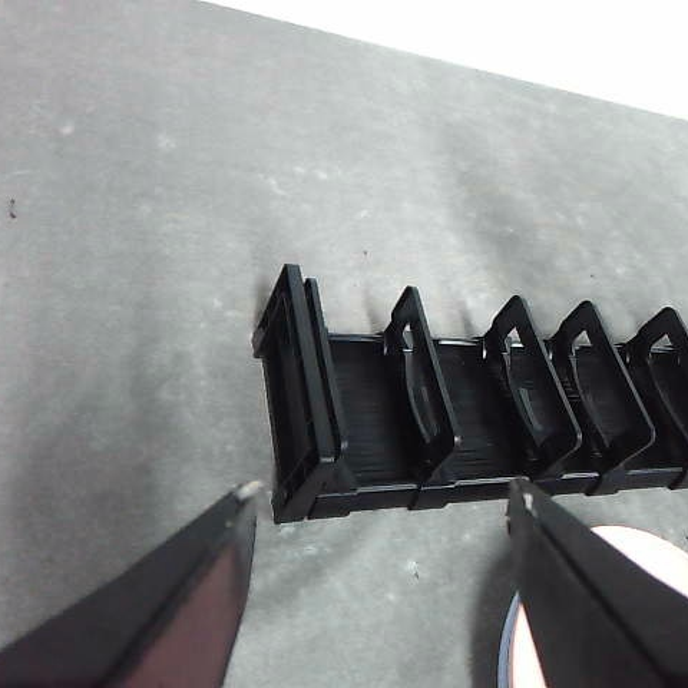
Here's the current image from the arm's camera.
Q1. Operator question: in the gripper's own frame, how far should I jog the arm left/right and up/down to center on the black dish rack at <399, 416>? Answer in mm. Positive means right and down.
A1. 9, 121

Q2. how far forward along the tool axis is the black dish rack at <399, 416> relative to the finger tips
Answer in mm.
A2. 274

